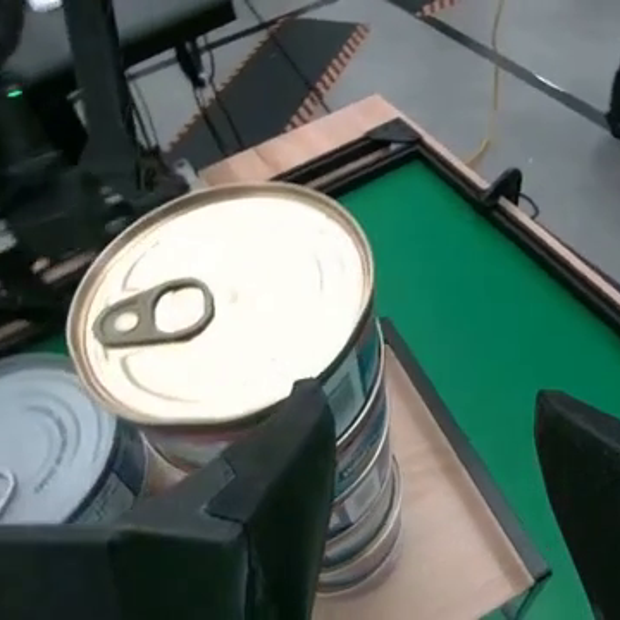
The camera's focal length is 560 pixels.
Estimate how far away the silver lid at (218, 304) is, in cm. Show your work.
Physical size ≈ 8.4 cm
Edges: (95, 394), (345, 214)
Apparent size = √((345 − 95)² + (394 − 214)²) = 308 px
Distance = focal length × physical size / apparent size = 560 × 8.4 / 308 = 15.3 cm
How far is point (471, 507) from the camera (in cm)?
35.9
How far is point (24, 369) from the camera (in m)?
0.222
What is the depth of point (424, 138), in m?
0.822
